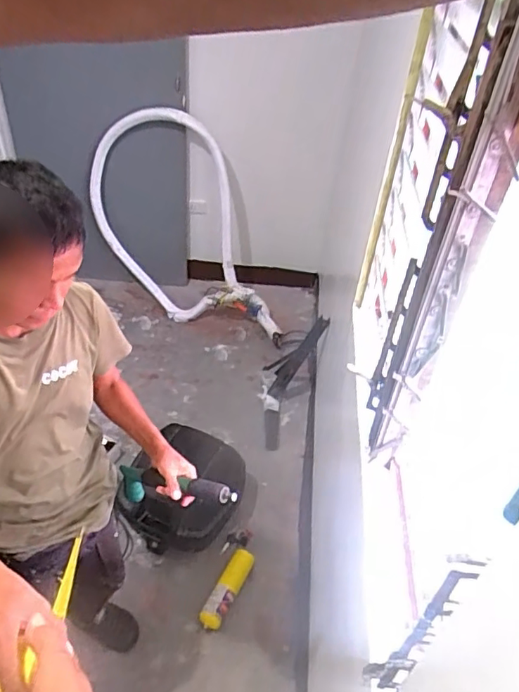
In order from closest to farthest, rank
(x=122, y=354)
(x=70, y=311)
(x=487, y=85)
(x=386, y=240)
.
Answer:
(x=487, y=85), (x=70, y=311), (x=122, y=354), (x=386, y=240)

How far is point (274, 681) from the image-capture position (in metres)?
1.637

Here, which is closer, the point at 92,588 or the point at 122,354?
the point at 122,354

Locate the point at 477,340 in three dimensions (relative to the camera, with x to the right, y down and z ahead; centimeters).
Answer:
(38.5, -0.9, 95.4)

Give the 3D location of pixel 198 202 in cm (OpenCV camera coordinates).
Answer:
(-32.0, -75.7, 281.1)

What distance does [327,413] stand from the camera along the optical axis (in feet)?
7.650

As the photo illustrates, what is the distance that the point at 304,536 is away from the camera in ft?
6.832

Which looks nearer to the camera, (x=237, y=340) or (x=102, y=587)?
(x=102, y=587)

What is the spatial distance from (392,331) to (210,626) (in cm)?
121.8

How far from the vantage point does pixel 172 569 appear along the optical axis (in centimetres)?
192.4

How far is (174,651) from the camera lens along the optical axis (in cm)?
169.1

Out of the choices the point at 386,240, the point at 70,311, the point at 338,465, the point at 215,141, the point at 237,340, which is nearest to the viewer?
the point at 70,311

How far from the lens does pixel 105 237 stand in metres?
2.738

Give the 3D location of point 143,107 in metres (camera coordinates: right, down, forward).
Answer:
(-0.511, -1.045, 2.334)

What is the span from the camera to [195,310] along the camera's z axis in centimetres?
289.3

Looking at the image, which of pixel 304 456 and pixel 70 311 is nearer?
pixel 70 311

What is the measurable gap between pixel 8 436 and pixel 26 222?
1.305 ft

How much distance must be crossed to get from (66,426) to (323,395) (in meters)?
1.481

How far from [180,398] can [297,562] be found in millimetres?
877

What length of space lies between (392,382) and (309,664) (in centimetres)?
113.8

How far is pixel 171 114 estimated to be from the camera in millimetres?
2381

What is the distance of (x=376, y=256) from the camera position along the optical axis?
1.401m

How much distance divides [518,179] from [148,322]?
2.356 metres
